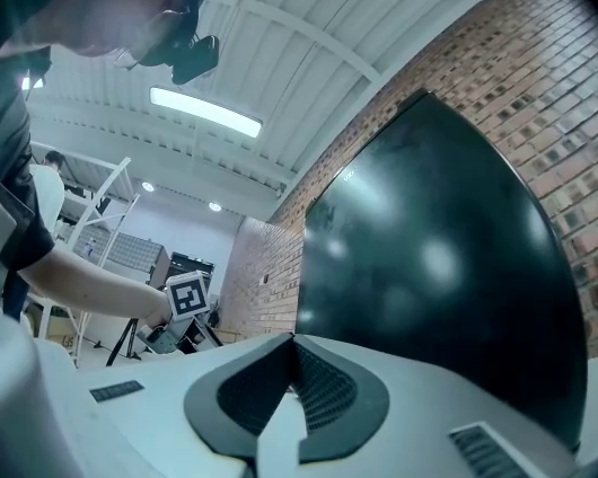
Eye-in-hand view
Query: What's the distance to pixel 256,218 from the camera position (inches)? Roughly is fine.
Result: That's 105 inches.
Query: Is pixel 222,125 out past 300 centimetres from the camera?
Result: No.
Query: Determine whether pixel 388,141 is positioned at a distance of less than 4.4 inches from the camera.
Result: No.
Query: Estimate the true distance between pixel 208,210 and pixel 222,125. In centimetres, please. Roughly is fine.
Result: That's roughly 450 centimetres.
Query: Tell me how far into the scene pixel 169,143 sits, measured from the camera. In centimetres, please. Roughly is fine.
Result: Depth: 190 centimetres.
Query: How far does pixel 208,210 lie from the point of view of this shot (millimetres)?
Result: The camera is 5613 millimetres from pixel 208,210.
